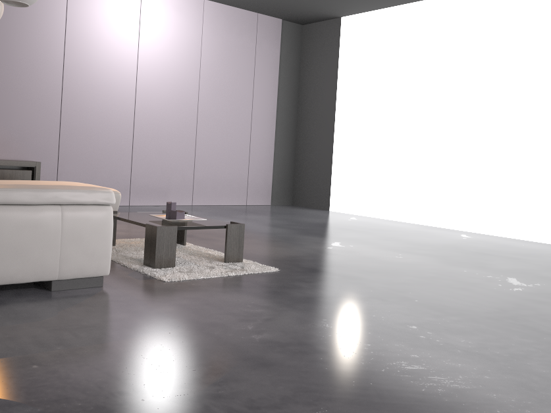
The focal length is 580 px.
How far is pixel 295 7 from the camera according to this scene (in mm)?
8422

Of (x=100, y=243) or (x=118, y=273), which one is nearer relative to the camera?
(x=100, y=243)

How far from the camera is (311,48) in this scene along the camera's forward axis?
9364 mm

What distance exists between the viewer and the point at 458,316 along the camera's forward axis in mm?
3078

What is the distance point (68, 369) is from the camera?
1.99 metres

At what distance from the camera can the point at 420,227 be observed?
7.49 metres

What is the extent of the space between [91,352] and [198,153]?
642 cm

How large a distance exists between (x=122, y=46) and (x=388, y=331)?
19.7 ft

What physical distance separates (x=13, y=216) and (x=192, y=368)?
132 centimetres

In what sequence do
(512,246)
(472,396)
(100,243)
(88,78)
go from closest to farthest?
(472,396) < (100,243) < (512,246) < (88,78)

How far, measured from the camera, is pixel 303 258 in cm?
455

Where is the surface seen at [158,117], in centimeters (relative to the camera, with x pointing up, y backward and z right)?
(123, -794, -162)

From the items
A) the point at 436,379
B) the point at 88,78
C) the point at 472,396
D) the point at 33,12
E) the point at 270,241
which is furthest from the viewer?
the point at 88,78

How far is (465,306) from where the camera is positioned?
3307 millimetres

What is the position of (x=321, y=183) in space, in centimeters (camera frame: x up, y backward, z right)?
(37, -923, 72)

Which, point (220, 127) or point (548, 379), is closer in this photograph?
point (548, 379)

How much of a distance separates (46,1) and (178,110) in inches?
88.3

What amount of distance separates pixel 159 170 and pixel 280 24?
3.16 meters

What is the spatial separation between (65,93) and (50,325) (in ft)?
17.3

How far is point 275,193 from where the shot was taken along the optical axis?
9497mm

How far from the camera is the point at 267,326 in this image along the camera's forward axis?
2653mm

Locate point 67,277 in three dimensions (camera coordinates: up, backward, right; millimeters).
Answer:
(-370, -3020, -1080)

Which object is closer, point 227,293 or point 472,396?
point 472,396
